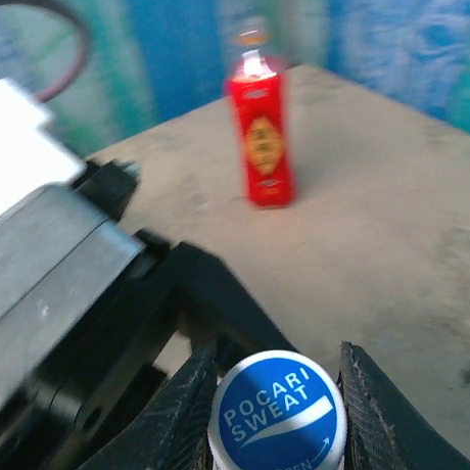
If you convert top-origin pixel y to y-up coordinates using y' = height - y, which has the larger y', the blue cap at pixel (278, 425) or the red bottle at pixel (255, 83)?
the red bottle
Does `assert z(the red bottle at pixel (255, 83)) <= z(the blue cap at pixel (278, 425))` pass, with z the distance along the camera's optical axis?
no
